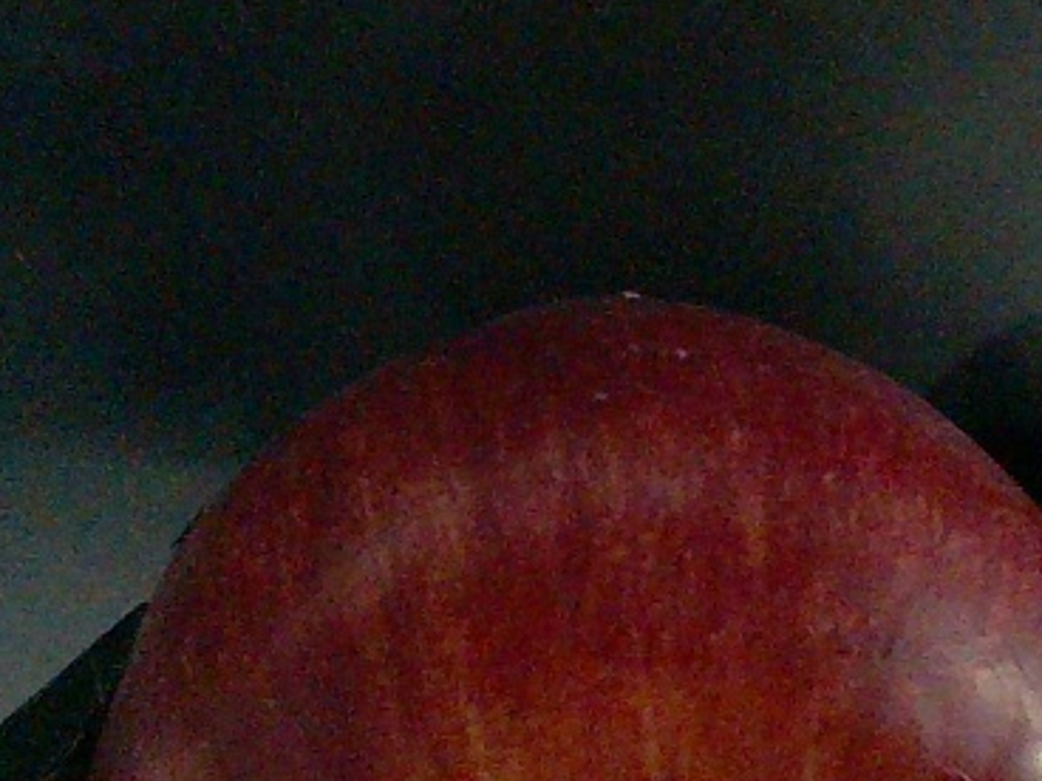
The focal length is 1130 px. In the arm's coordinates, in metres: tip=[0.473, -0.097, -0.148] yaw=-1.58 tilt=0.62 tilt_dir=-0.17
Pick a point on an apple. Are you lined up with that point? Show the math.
Apple: pixel (621, 697)
Spot straight below the gripper: (601, 651)
Gap right in the picture ≈ -0.007 m
Gap up in the picture ≈ 0.003 m
Picture right, in the arm's axes = (cos(yaw), sin(yaw)) = (cos(-1.58), sin(-1.58)) = (-0.009, -1.000)
Picture up, in the arm's axes = (-sin(yaw), cos(yaw)) = (1.000, -0.009)
Move = gap right × picture right + gap up × picture up = -0.007 × (-0.009, -1.000) + 0.003 × (1.000, -0.009) = (0.003, 0.007) m
Goal = tip + move = (0.473, -0.097) + (0.003, 0.007) = (0.476, -0.090) m
Distance to move = √(0.003² + 0.007²) = 0.008 m
Lined up (within 0.02 m)? 0.008 < 0.02, so yes
